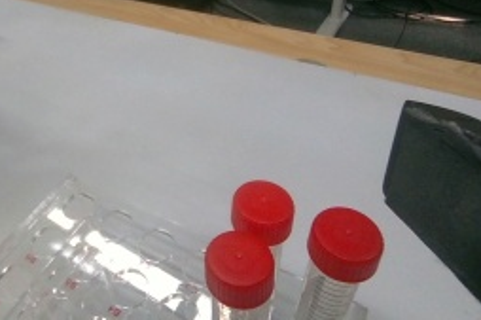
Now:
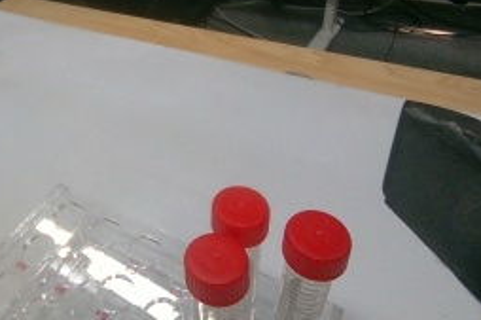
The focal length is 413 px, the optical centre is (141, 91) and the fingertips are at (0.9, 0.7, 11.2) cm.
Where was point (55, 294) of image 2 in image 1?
[66, 288]
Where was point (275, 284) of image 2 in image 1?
[297, 282]
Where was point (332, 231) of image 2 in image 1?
[363, 231]
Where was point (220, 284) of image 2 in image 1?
[244, 287]
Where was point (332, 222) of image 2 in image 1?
[363, 221]
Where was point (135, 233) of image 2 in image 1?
[147, 226]
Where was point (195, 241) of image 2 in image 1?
[216, 239]
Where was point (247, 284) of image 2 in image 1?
[271, 286]
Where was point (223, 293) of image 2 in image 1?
[247, 295]
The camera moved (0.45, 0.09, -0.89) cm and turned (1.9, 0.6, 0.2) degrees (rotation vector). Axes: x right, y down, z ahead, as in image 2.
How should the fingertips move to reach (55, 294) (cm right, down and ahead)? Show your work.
Match in image 1: (66, 288)
Lens distortion: small
With the camera's turn undone = (66, 288) rotated by (-1.9, -0.6, -0.2) degrees = (61, 306)
Disparity in y = 306 - 294 = 12 px
Pixels from centre = 306 - 91 = 215 px
Depth = (focal length * move down - pixels from centre * move ahead) / disparity = (413 * 0.09 - 215 * (-0.89)) / 12 = (37.17 - (-191.35)) / 12 = 228.52 / 12 = 19.0 cm
Right of the camera = (x - centre x) * depth / focal length = (55 - 141) * 19.0 / 413 = -4.0 cm
Down from the camera = (y - centre y) * depth / focal length = (294 - 91) * 19.0 / 413 = 9.3 cm
Offset = (right, down, depth) - fingertips = (-4.0, 9.3, 19.0) - (0.9, 0.7, 11.2) = (-4.9, 8.6, 7.8) cm
Between the fingers? no
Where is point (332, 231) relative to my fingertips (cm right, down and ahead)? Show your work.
Match in image 1: (363, 231)
Lens distortion: small
With the camera's turn undone = (363, 231) rotated by (-1.9, -0.6, -0.2) degrees = (361, 245)
Disparity in x = 361 - 332 = 29 px
Pixels from centre = 361 - 141 = 220 px
Depth = (focal length * move right - pixels from centre * move ahead) / disparity = (413 * 0.45 - 220 * (-0.89)) / 29 = (185.85 - (-195.8)) / 29 = 381.65 / 29 = 13.2 cm
Right of the camera = (x - centre x) * depth / focal length = (332 - 141) * 13.2 / 413 = 6.1 cm
Down from the camera = (y - centre y) * depth / focal length = (231 - 91) * 13.2 / 413 = 4.5 cm
Offset = (right, down, depth) - fingertips = (6.1, 4.5, 13.2) - (0.9, 0.7, 11.2) = (5.2, 3.8, 2.0) cm
Between the fingers? no
